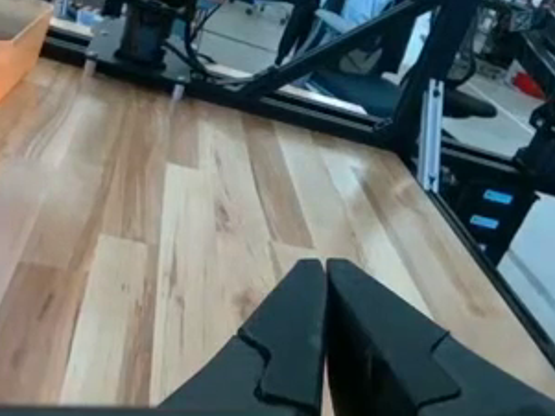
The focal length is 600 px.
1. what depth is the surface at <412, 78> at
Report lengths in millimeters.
785
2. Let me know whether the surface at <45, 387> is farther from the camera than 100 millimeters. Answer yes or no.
Yes.
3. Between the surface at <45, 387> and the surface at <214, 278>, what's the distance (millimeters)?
153
